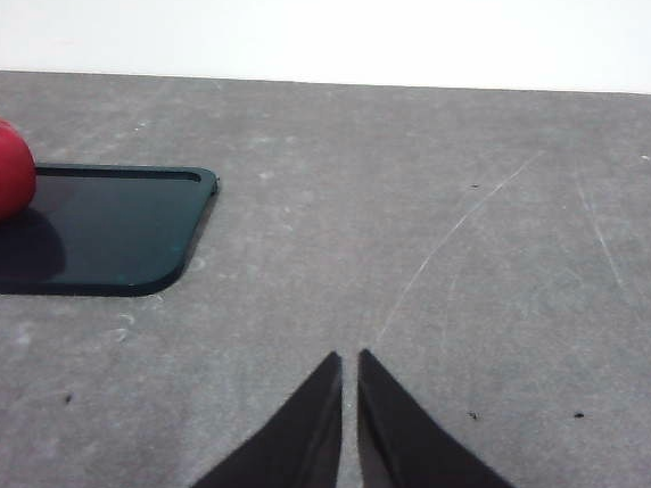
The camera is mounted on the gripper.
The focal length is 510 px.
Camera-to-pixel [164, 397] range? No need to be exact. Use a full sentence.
The distance from the camera to pixel [164, 397] is 10 inches.
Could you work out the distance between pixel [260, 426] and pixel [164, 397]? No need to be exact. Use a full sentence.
Going straight from pixel [260, 426] to pixel [164, 397] covers 2 inches.
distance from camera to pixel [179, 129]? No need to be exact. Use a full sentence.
The range from the camera to pixel [179, 129] is 21 inches.
